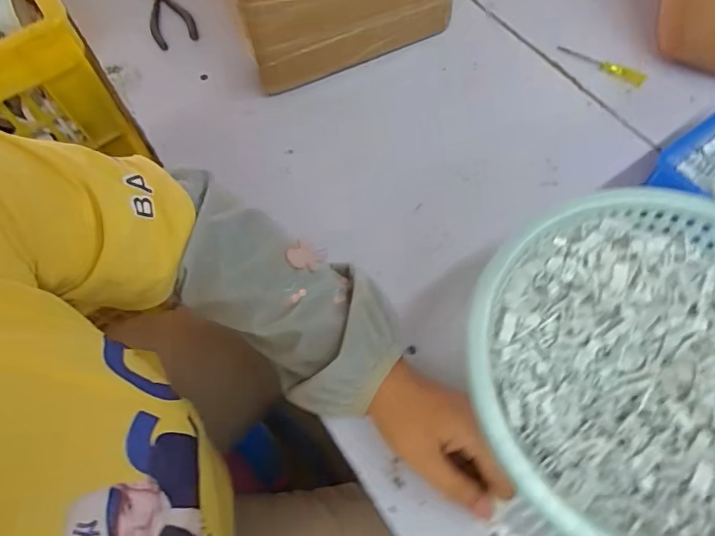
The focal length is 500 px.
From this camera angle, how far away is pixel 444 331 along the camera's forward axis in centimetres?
41.8

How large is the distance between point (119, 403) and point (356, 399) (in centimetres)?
15.7

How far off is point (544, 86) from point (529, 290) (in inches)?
10.92

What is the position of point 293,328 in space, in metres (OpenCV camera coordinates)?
(-0.047, 0.044, 0.358)

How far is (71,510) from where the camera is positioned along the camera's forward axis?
22.9 cm

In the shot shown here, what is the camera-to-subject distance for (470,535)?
36.3 cm

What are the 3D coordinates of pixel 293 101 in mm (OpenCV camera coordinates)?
(-71, -184, 541)

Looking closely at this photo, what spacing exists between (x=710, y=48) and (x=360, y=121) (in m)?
0.374

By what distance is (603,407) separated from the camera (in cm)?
35.8

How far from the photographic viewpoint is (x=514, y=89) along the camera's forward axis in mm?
528

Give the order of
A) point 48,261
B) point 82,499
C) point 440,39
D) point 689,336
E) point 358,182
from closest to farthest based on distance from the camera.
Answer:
1. point 82,499
2. point 48,261
3. point 689,336
4. point 358,182
5. point 440,39

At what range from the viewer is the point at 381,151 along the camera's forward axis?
0.512 metres

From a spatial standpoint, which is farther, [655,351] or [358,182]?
[358,182]

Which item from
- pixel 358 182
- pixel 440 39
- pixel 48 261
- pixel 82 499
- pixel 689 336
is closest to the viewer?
pixel 82 499

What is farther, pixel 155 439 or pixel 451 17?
pixel 451 17

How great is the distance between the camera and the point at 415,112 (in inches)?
20.35

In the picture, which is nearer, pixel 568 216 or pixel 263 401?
pixel 568 216

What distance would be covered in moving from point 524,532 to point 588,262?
0.659ft

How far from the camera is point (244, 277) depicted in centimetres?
36.1

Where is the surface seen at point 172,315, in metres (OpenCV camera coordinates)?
(-0.229, 0.058, 0.609)

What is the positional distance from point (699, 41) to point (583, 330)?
14.75 inches

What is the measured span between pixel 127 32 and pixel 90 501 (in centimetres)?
64.3

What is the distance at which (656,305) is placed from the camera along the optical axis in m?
0.359
